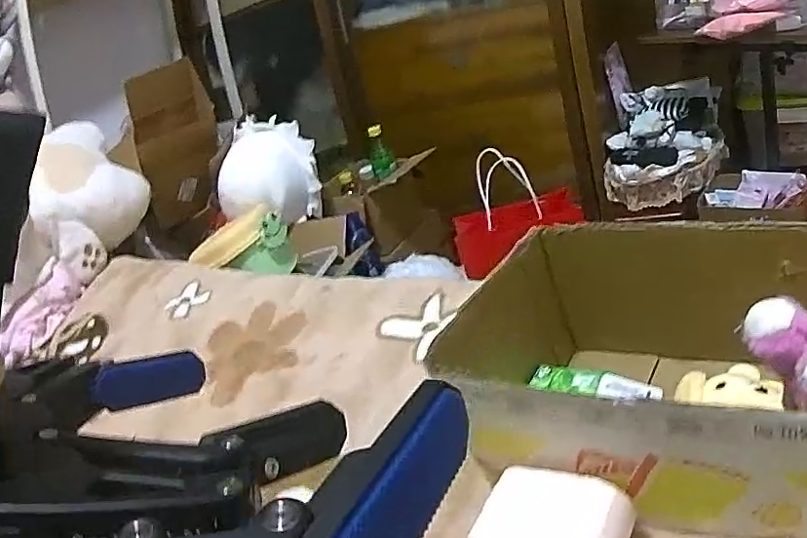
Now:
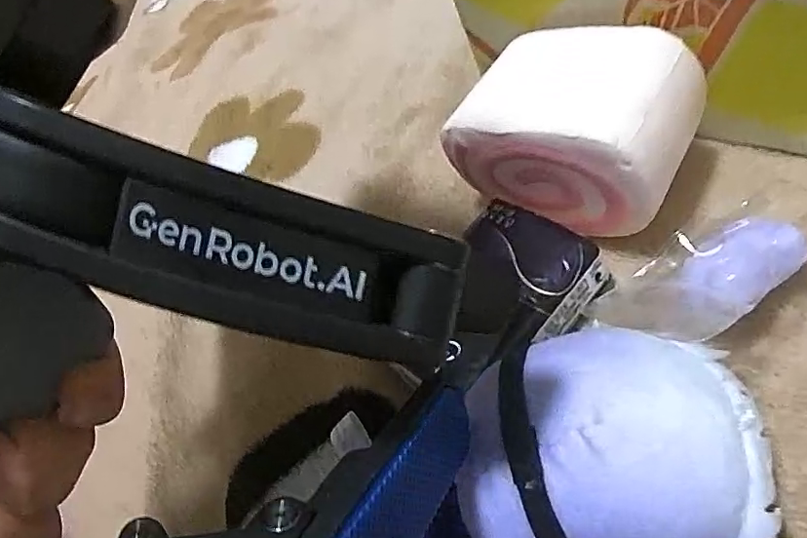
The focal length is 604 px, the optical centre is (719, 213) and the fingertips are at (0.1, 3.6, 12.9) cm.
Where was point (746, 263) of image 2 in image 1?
out of view
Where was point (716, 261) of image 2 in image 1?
out of view
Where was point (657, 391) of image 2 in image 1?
out of view
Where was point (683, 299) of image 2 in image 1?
out of view
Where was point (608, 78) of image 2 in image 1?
[570, 518]
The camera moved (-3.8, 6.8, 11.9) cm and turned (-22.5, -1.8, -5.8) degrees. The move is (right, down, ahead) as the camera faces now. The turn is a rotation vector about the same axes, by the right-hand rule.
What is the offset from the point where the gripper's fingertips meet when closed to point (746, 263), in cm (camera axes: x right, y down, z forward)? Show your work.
Match in image 1: out of view, so can't triangulate
Depth ≈ 16.0 cm
Right of the camera = (x − centre x) × depth / focal length = (746 − 719) × 16.0 / 604 = 0.7 cm
Down from the camera = (y − centre y) × depth / focal length = (263 − 213) × 16.0 / 604 = 1.3 cm
From the fingertips = (right, down, depth) − fingertips = (0.7, 1.3, 16.0) − (0.1, 3.6, 12.9) = (0.6, -2.3, 3.1) cm
Is that point where the fingertips would close? no
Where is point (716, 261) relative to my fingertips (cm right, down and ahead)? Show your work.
Match in image 1: out of view, so can't triangulate
Depth ≈ 16.2 cm
Right of the camera = (x − centre x) × depth / focal length = (716 − 719) × 16.2 / 604 = -0.1 cm
Down from the camera = (y − centre y) × depth / focal length = (261 − 213) × 16.2 / 604 = 1.3 cm
From the fingertips = (right, down, depth) − fingertips = (-0.1, 1.3, 16.2) − (0.1, 3.6, 12.9) = (-0.2, -2.3, 3.3) cm
Is that point where the fingertips would close? no
